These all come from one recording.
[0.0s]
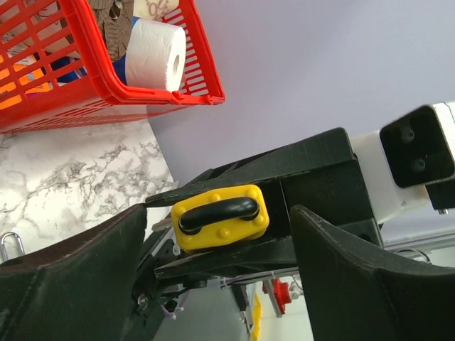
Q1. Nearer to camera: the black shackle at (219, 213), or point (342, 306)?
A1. Point (342, 306)

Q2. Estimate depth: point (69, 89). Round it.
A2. Approximately 0.28 meters

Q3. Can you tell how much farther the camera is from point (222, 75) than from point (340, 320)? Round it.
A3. Approximately 0.67 meters

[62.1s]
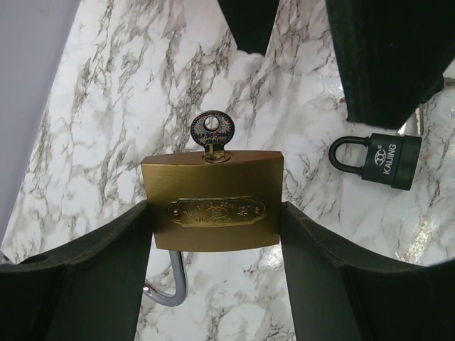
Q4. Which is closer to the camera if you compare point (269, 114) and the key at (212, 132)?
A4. The key at (212, 132)

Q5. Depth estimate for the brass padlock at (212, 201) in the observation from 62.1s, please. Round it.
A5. Approximately 0.13 meters

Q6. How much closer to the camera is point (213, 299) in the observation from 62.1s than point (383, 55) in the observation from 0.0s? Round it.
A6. 0.26 meters

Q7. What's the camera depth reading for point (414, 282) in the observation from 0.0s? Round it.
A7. Approximately 0.05 meters

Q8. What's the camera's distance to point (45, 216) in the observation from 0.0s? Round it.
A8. Approximately 0.41 meters

